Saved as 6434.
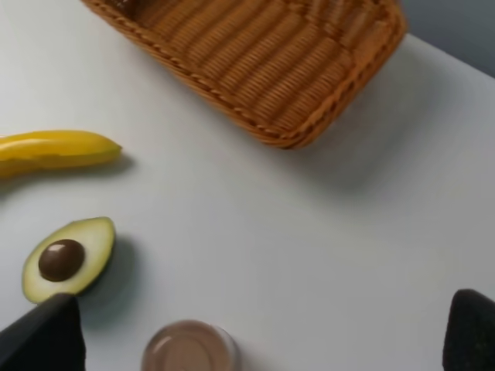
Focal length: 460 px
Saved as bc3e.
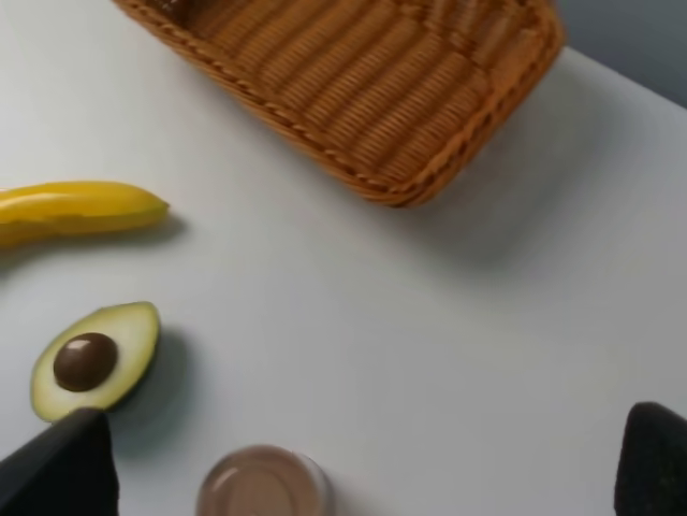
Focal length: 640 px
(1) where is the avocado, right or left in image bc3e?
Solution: left
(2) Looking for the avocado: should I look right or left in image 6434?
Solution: left
